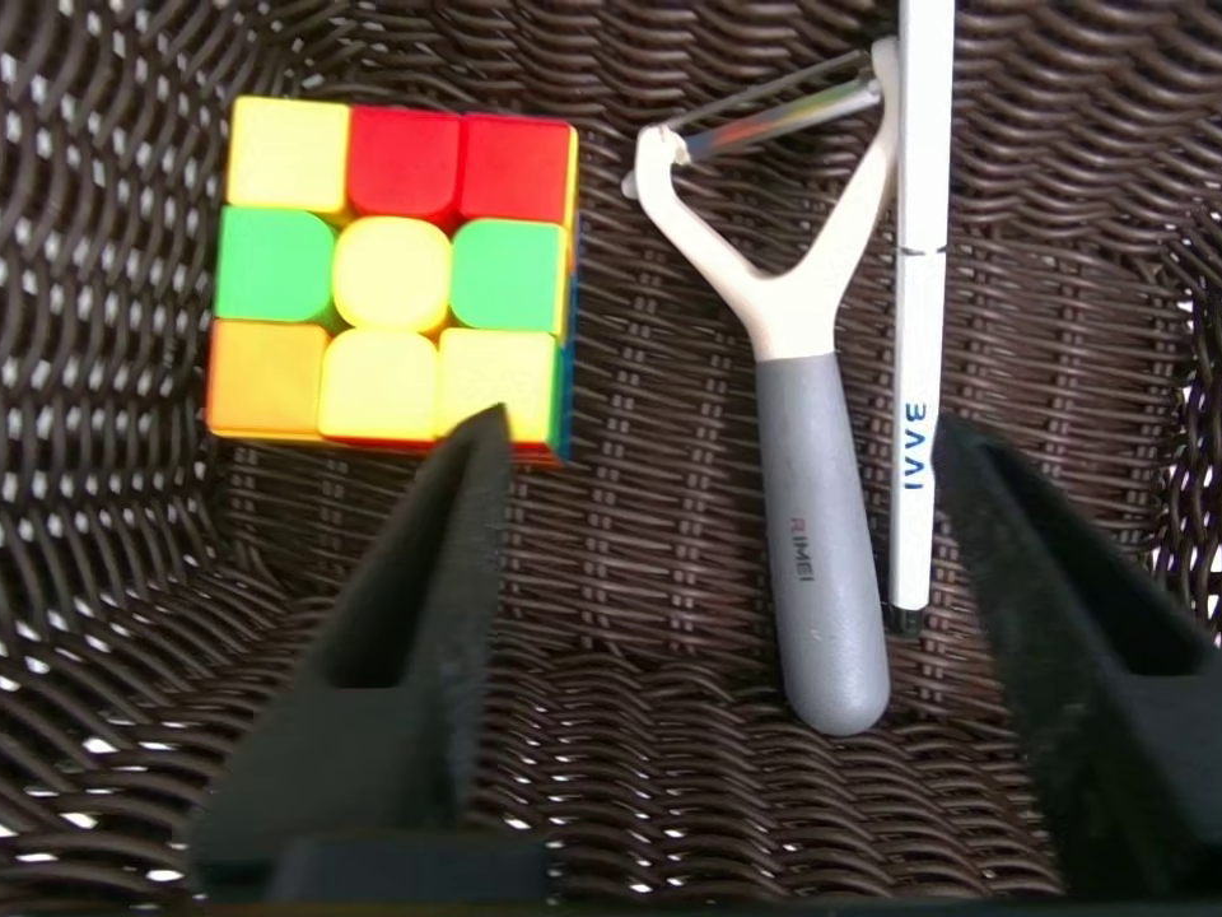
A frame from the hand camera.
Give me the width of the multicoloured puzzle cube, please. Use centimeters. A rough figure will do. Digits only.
6
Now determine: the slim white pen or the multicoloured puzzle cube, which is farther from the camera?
slim white pen
